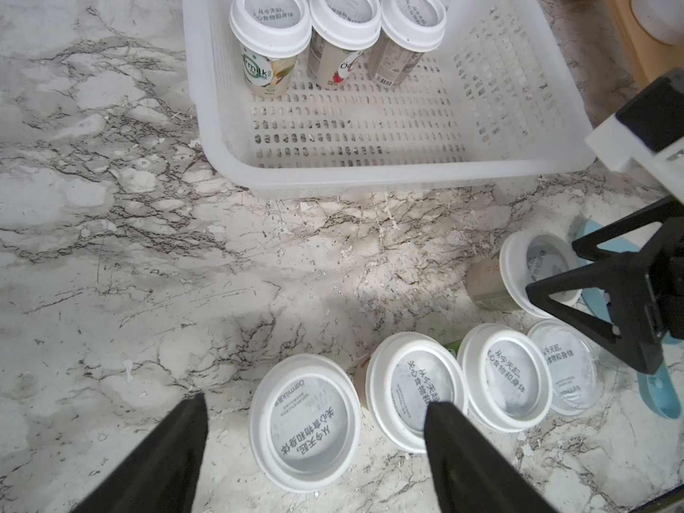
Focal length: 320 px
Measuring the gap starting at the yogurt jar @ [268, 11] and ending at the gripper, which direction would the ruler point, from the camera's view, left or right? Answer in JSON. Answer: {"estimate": "right"}
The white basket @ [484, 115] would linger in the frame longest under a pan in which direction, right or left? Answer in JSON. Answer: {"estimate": "right"}
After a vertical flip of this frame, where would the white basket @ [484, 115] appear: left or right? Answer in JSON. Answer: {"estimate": "right"}
